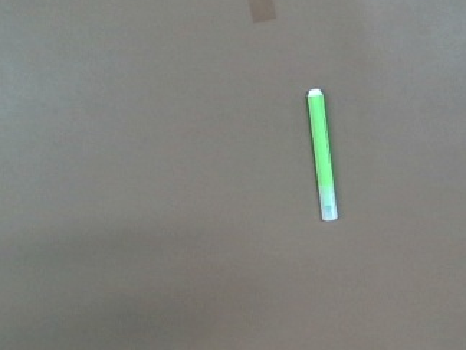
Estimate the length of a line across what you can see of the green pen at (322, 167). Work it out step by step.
Physical span ≈ 13.4 cm
Edge pixels: (314, 89), (329, 221)
Span in the image = √((329 - 314)² + (221 - 89)²) = 133 px
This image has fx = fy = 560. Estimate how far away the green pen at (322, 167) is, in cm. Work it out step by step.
Distance from the camera = focal length · physical span / span in the image = 560 · 13.4 / 133 = 56.4 cm
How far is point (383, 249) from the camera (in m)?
0.577
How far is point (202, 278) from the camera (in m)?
0.586
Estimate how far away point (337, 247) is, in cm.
57.8
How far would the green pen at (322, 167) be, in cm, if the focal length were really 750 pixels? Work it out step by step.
Distance from the camera = focal length · physical span / span in the image = 750 · 13.4 / 133 = 75.6 cm
